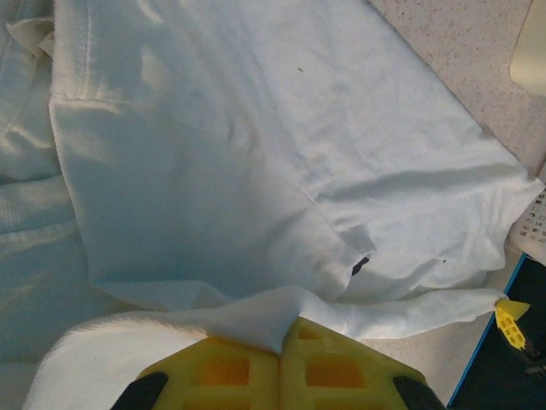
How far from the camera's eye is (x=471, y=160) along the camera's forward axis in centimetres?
38.3

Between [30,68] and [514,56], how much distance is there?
0.428m

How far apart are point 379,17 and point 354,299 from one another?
0.236 metres

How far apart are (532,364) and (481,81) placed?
1.274 ft

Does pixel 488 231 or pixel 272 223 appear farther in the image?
pixel 488 231

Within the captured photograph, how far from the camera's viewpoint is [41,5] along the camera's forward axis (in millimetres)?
128

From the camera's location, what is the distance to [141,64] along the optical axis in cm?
15.6

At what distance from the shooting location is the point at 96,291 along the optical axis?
17.8 cm

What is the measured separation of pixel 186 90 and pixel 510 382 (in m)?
0.854

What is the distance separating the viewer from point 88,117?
150mm

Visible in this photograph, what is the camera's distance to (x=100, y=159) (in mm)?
159

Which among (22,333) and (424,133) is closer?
(22,333)

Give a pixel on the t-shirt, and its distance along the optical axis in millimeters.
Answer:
[257,123], 203 millimeters

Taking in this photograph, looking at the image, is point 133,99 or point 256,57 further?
point 256,57

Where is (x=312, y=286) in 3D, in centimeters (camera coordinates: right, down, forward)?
(2.9, 6.0, 26.6)

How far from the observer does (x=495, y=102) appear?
0.383m

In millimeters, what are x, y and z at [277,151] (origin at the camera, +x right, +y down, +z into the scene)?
(3, -32, 218)

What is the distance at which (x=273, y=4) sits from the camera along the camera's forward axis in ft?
0.603
